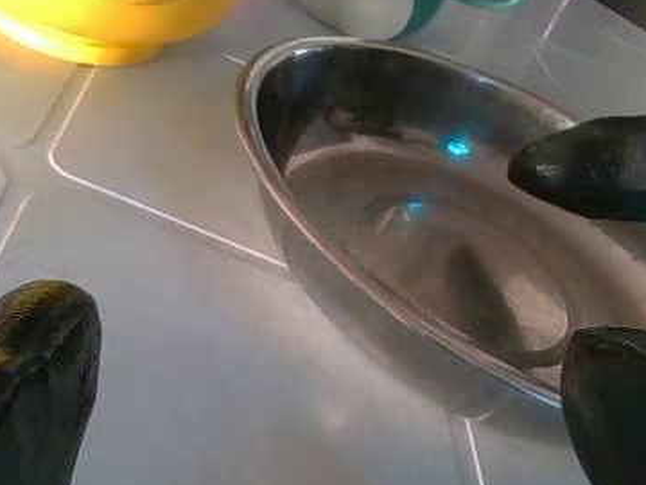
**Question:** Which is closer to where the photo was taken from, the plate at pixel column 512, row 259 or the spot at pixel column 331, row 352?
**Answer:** the spot at pixel column 331, row 352

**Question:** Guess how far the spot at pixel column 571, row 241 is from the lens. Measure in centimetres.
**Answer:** about 23.9 centimetres

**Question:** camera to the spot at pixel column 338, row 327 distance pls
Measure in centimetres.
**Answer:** about 16.8 centimetres

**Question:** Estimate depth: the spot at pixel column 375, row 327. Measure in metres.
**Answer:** about 0.156 metres

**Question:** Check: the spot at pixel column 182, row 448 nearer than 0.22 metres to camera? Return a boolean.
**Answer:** true

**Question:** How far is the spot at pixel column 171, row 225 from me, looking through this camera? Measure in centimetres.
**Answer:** about 17.7 centimetres

